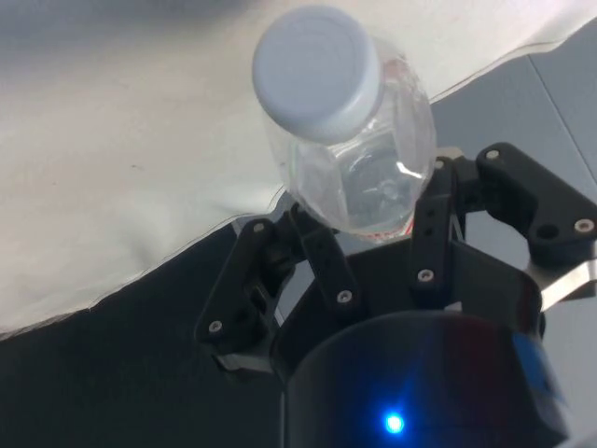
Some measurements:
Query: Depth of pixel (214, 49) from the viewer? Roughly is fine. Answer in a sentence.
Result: Looking through the camera, pixel (214, 49) is about 0.28 metres away.
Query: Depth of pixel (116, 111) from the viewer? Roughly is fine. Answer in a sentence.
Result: Looking through the camera, pixel (116, 111) is about 0.30 metres away.
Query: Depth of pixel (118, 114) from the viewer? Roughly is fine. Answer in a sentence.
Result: Looking through the camera, pixel (118, 114) is about 0.30 metres away.
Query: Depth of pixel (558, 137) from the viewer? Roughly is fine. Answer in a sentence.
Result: Looking through the camera, pixel (558, 137) is about 1.14 metres away.
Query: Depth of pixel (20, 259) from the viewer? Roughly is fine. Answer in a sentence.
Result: Looking through the camera, pixel (20, 259) is about 0.48 metres away.
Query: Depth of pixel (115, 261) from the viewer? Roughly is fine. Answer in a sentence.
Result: Looking through the camera, pixel (115, 261) is about 0.68 metres away.
